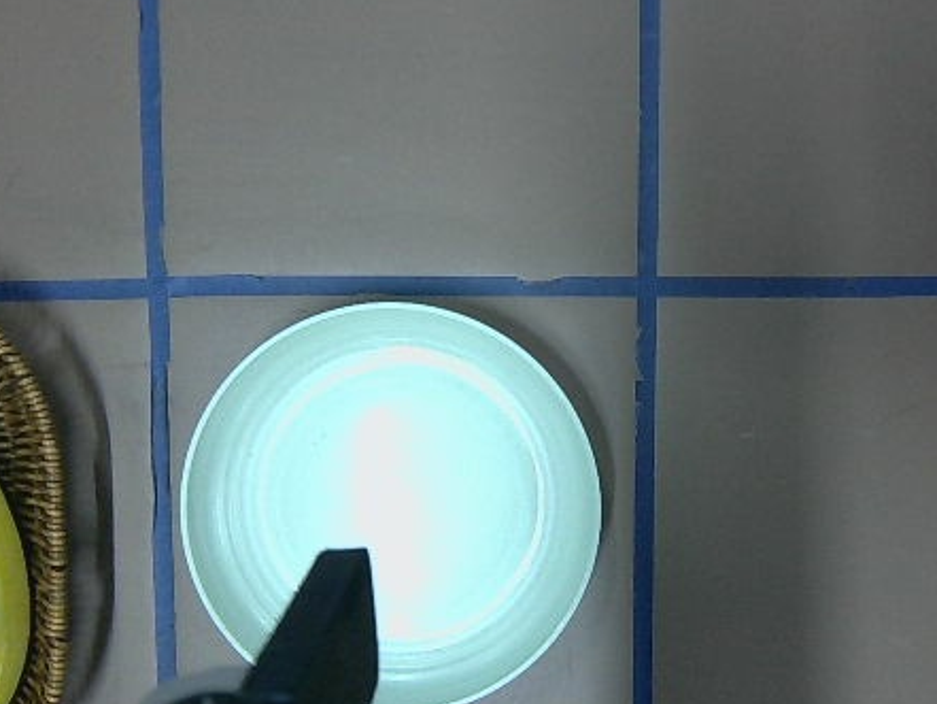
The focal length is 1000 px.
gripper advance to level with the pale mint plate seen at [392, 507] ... 0.308m.
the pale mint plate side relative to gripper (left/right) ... Left.
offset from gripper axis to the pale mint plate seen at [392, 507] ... 0.120m to the left, then 0.111m down.
